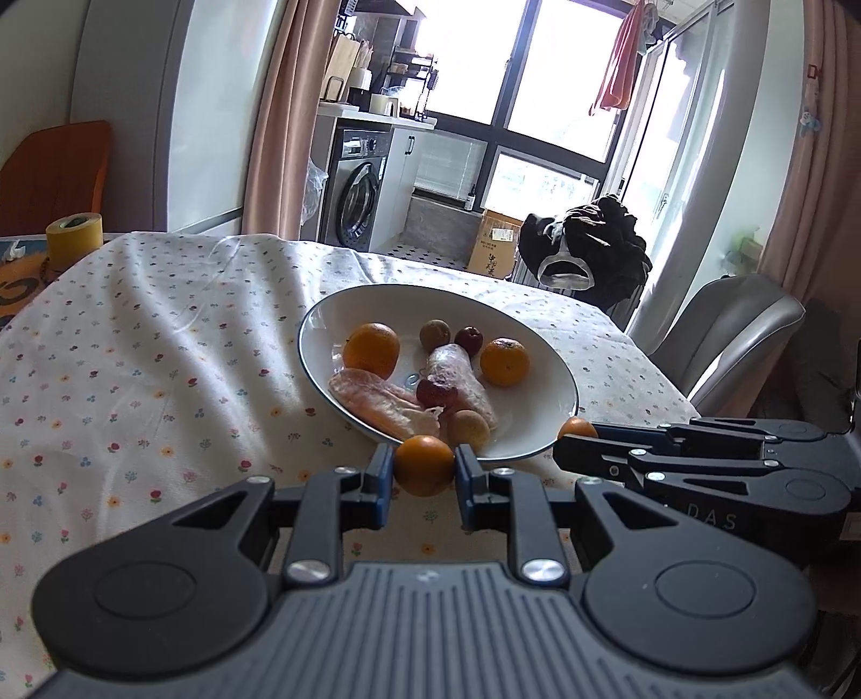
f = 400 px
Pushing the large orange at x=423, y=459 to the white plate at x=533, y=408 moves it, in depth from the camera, farther
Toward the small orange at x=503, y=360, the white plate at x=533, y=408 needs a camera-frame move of 2.0 cm to the left, 3.6 cm up and 1.8 cm forward.
